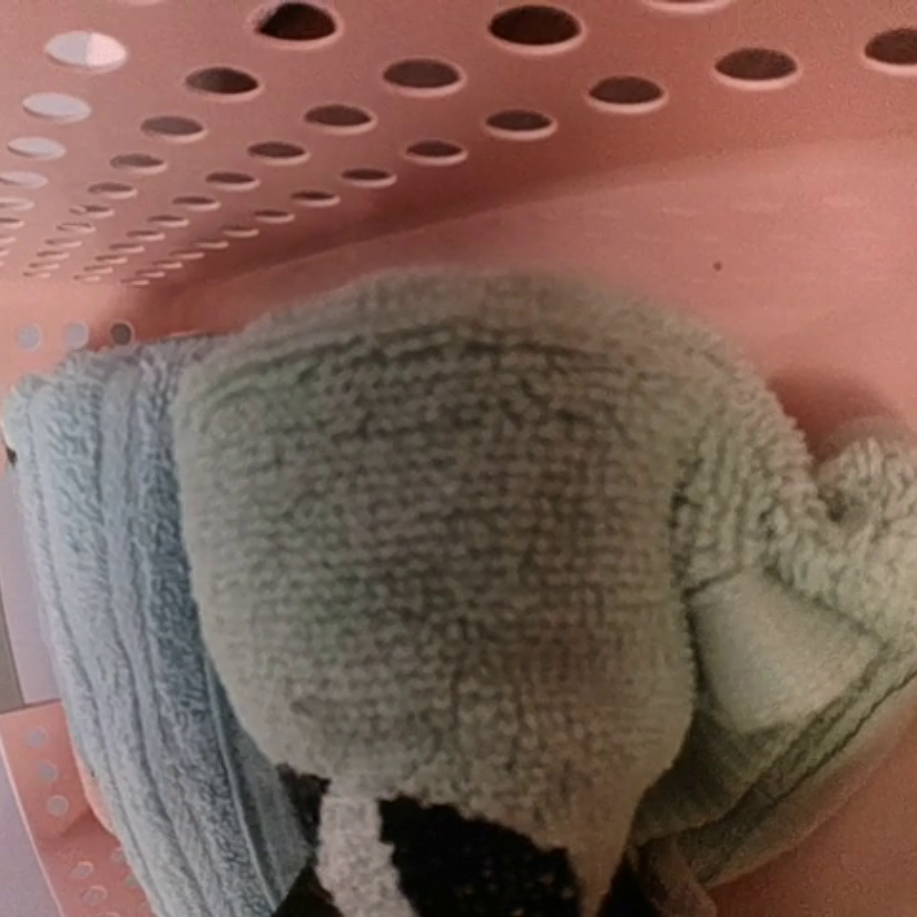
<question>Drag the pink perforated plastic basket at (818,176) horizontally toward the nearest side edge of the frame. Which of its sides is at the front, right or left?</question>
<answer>right</answer>
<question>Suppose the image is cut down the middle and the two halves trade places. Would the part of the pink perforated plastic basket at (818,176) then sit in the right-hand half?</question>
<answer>no</answer>
